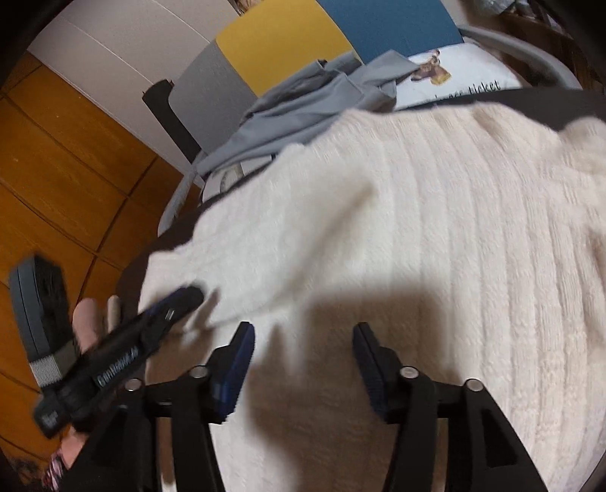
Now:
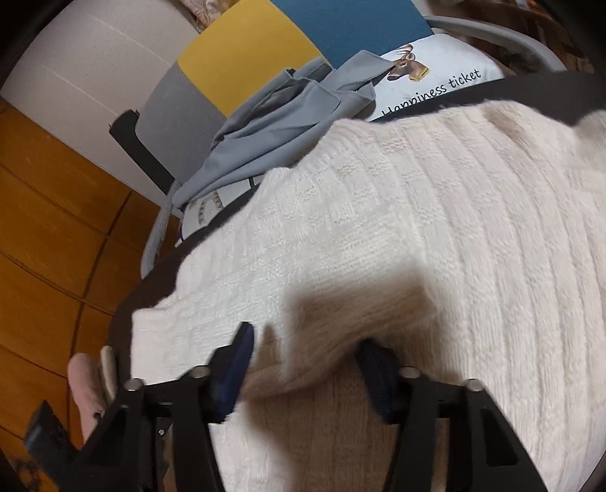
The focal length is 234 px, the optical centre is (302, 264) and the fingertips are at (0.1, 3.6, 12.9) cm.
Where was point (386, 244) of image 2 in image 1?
[367, 205]
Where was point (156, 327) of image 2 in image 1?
[169, 267]
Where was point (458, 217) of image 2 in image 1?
[426, 188]
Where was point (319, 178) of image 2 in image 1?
[326, 154]
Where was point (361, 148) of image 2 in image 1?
[362, 133]
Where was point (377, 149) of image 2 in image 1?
[374, 135]
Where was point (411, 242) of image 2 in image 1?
[387, 206]
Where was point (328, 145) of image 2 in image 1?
[337, 129]
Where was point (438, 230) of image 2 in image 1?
[407, 197]
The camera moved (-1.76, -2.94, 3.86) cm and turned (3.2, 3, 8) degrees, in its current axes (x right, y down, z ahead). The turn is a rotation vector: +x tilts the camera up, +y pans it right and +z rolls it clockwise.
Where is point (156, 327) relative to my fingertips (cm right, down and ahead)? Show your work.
Same point in image 1: (169, 267)
Lens distortion: too large to triangulate
Depth: about 23.2 cm
Right of the camera: about -17.5 cm
Down from the camera: about 7.6 cm
Offset = (right, down, depth) - fingertips = (-17.5, 7.6, 23.2) - (0.1, 3.6, 12.9) = (-17.6, 4.0, 10.3) cm
Is that point where the fingertips would close? no
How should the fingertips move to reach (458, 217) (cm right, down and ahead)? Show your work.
Same point in image 1: (426, 188)
Lens distortion: too large to triangulate
Depth: about 11.1 cm
Right of the camera: about 9.0 cm
Down from the camera: about -2.7 cm
Offset = (right, down, depth) - fingertips = (9.0, -2.7, 11.1) - (0.1, 3.6, 12.9) = (8.9, -6.3, -1.8) cm
Is that point where the fingertips would close? no
